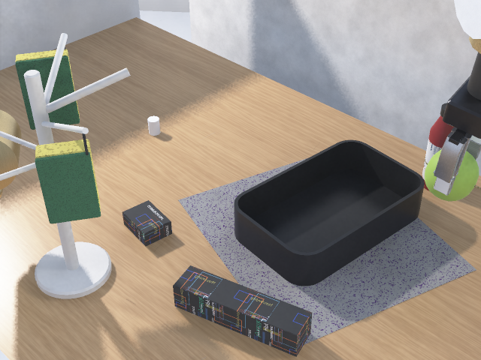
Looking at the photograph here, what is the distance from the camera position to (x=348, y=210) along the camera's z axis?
1147mm

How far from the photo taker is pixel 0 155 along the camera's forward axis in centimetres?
97.6

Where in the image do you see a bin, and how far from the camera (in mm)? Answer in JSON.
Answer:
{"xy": [327, 211], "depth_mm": 1146}

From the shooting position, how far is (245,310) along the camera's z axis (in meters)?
0.926

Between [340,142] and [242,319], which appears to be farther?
[340,142]

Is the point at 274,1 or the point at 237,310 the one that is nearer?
the point at 237,310

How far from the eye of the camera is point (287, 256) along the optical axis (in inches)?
39.29

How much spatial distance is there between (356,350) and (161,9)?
2729 mm

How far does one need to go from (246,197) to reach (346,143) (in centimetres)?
21.9

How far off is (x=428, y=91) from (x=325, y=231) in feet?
1.668

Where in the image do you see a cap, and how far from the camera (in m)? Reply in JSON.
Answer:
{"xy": [153, 125], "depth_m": 1.319}

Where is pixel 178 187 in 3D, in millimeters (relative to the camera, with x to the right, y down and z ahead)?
(-105, 13, 1205)

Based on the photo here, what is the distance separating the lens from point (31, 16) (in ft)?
5.064

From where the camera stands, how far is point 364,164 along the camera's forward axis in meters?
1.214

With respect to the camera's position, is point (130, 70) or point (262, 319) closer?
point (262, 319)

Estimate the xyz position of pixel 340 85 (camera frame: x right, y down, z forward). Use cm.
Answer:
(23.0, -21.8, 163.0)

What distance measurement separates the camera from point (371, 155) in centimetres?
119.0

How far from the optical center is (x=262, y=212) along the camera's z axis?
3.755 ft

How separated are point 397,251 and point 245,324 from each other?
0.282 meters
